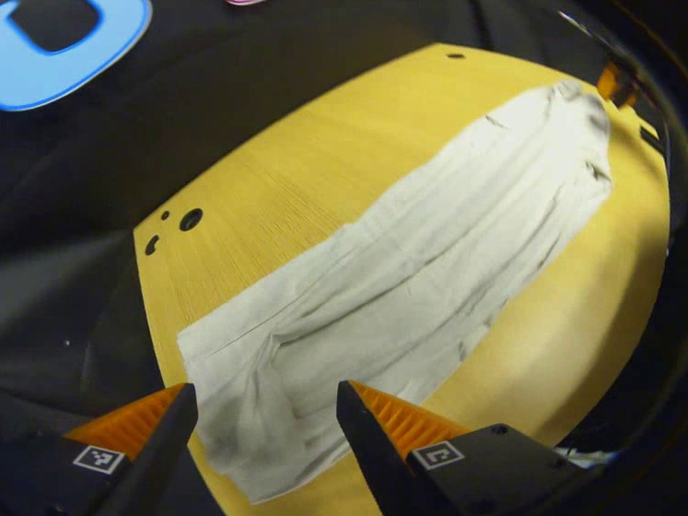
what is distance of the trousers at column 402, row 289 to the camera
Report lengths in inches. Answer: 10.5 inches
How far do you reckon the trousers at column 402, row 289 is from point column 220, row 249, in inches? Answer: 10.6 inches
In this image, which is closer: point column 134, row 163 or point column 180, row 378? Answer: Point column 180, row 378
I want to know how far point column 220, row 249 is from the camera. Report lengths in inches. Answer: 15.6 inches
